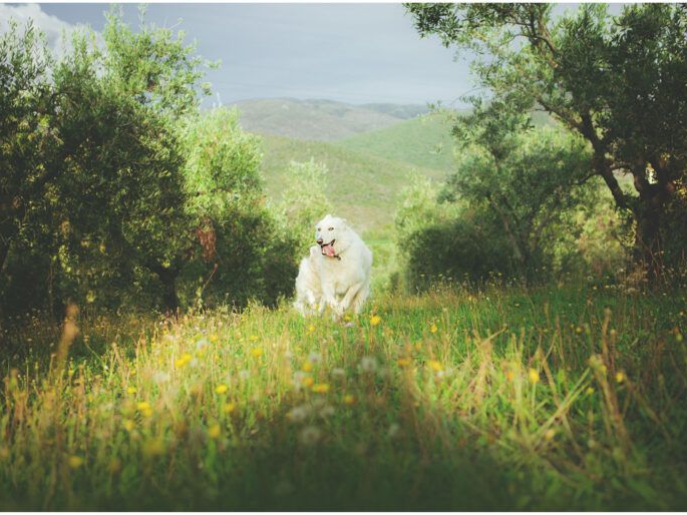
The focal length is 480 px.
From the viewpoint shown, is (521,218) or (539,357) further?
(521,218)

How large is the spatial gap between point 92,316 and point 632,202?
12787mm

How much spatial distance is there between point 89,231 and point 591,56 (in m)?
10.5

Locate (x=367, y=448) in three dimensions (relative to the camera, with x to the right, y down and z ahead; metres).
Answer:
(0.17, 1.33, 3.35)

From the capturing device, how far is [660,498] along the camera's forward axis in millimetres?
2780

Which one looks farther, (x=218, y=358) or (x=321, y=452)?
(x=218, y=358)

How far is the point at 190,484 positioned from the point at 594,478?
2564mm

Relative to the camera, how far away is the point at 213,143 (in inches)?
714

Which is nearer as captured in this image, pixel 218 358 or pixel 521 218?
pixel 218 358

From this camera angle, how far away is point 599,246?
103 ft

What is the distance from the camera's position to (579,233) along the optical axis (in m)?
32.0

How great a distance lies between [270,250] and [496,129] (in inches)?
451

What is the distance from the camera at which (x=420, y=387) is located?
4.52 m

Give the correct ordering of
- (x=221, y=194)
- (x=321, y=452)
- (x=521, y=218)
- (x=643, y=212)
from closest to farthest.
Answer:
(x=321, y=452) < (x=643, y=212) < (x=221, y=194) < (x=521, y=218)

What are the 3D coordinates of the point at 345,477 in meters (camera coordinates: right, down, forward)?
(0.01, 1.40, 3.07)

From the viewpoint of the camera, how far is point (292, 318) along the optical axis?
8208 millimetres

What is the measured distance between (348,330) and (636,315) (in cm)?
387

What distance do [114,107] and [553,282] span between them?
10751mm

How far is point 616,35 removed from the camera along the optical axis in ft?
33.1

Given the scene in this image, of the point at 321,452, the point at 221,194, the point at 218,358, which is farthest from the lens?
the point at 221,194

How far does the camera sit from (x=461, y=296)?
10041mm

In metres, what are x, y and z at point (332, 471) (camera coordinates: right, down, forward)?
(-0.07, 1.40, 3.16)

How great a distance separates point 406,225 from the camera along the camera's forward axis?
39458mm
